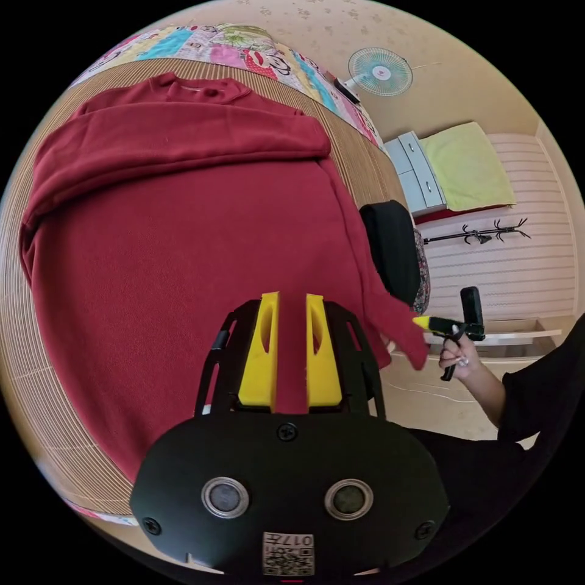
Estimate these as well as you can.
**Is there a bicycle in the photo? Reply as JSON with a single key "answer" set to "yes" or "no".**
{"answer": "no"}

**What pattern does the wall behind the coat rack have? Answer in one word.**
Striped

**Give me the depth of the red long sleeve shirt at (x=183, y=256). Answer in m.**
0.127 m

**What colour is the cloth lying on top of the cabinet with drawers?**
Pale yellow

